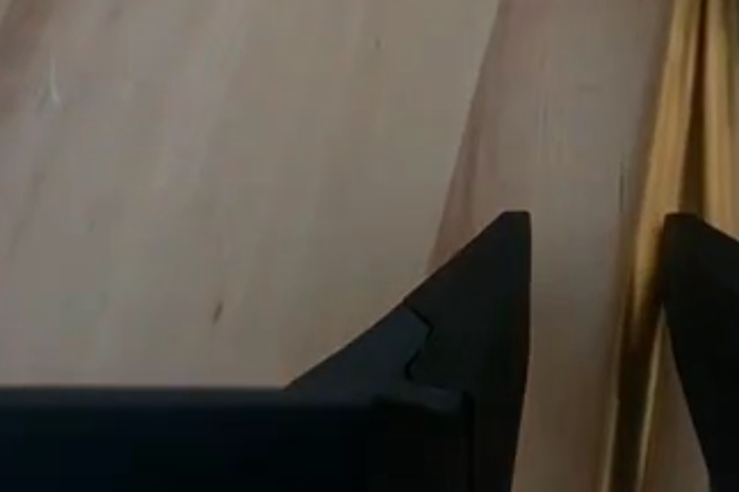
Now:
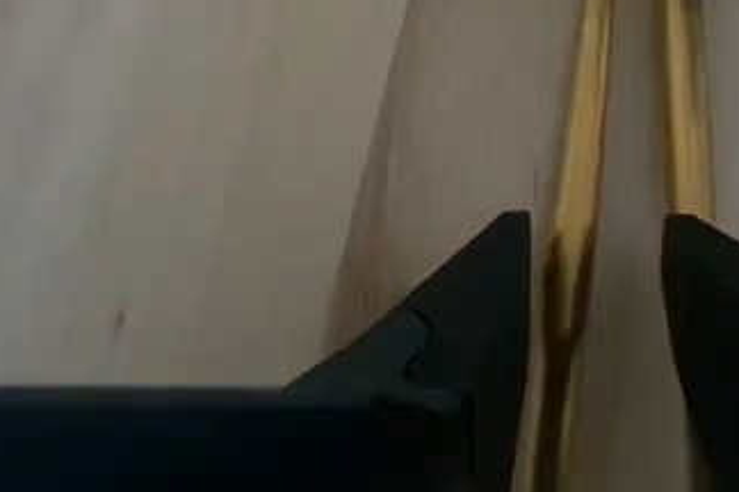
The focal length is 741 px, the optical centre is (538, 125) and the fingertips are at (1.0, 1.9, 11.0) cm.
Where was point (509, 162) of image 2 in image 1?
[595, 170]
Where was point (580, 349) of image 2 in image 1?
[655, 359]
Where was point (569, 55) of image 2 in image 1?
[654, 65]
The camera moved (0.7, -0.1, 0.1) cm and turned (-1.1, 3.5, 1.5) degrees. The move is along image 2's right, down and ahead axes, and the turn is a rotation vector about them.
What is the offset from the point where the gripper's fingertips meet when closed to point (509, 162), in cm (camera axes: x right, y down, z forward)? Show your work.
Match in image 1: (595, 170)
Lens distortion: small
Corrected for the turn = (595, 170) rotated by (1.1, -3.5, -1.5) degrees = (551, 155)
Parallax in x = 551 - 509 = 42 px
Pixels from centre = 551 - 538 = 13 px
Depth = (focal length * move right - pixels from centre * move ahead) / parallax = (741 * 0.7 - 13 * 0.1) / 42 = (518.7 - 1.3) / 42 = 517.4 / 42 = 12.3 cm
Right of the camera = (x - centre x) * depth / focal length = (509 - 538) * 12.3 / 741 = -0.5 cm
Down from the camera = (y - centre y) * depth / focal length = (162 - 125) * 12.3 / 741 = 0.6 cm
Offset = (right, down, depth) - fingertips = (-0.5, 0.6, 12.3) - (1.0, 1.9, 11.0) = (-1.5, -1.3, 1.3) cm
Is that point where the fingertips would close? no
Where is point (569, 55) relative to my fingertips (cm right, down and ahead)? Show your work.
Match in image 1: (654, 65)
Lens distortion: small
Corrected for the turn = (654, 65) rotated by (1.1, -3.5, -1.5) degrees = (606, 49)
Parallax in x = 606 - 569 = 37 px
Pixels from centre = 606 - 538 = 68 px
Depth = (focal length * move right - pixels from centre * move ahead) / parallax = (741 * 0.7 - 68 * 0.1) / 37 = (518.7 - 6.8) / 37 = 511.9 / 37 = 13.8 cm
Right of the camera = (x - centre x) * depth / focal length = (569 - 538) * 13.8 / 741 = 0.6 cm
Down from the camera = (y - centre y) * depth / focal length = (55 - 125) * 13.8 / 741 = -1.3 cm
Offset = (right, down, depth) - fingertips = (0.6, -1.3, 13.8) - (1.0, 1.9, 11.0) = (-0.4, -3.2, 2.8) cm
Is that point where the fingertips would close? no
